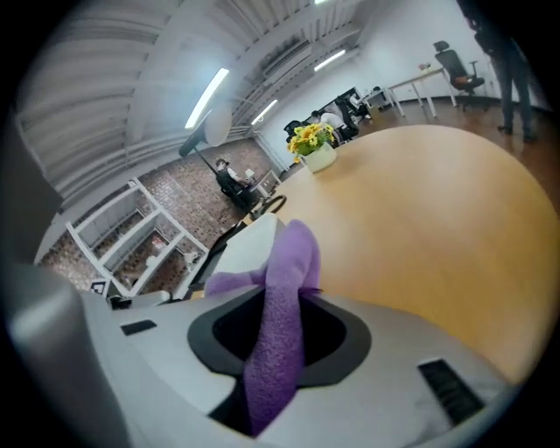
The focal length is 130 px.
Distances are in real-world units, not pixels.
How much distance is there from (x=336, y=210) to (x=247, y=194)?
273.4 cm

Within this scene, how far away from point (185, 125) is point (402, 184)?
3.00m

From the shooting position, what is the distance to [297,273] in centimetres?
9.7

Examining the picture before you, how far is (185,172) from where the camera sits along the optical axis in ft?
8.48

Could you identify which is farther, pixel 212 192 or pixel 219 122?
pixel 212 192

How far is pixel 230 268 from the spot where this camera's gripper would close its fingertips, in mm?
128

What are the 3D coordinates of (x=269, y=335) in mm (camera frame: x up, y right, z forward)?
(-79, -8, 75)

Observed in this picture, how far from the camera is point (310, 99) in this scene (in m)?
3.67

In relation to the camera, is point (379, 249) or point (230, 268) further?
point (230, 268)

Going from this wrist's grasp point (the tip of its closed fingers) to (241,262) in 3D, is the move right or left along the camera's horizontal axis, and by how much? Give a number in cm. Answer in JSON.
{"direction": "left", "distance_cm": 5.6}

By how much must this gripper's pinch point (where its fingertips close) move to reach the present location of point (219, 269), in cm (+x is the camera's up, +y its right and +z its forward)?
(-3.9, -11.0, 12.4)

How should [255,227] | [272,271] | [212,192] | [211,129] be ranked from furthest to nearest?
[212,192] → [211,129] → [255,227] → [272,271]

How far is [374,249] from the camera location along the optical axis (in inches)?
5.83

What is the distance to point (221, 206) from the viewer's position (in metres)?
3.03

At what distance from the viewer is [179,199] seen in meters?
2.27

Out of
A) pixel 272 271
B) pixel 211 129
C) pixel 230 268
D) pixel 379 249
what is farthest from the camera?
pixel 211 129

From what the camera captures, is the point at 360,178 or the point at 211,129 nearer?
the point at 360,178

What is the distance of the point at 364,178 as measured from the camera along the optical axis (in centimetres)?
26.8

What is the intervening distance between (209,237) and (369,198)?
9.189 ft

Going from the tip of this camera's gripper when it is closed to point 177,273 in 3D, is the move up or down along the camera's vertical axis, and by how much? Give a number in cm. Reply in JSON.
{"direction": "down", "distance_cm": 76.7}

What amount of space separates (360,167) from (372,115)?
510.0 centimetres

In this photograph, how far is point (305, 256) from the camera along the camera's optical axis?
0.11 m

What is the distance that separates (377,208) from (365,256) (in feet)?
0.30

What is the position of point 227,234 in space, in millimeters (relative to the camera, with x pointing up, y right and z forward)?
(-63, -268, 642)

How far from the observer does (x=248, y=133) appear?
488.1 centimetres

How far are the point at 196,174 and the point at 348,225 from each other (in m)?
3.56

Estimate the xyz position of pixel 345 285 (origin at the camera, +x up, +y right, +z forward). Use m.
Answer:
(-0.077, 0.077, 0.142)
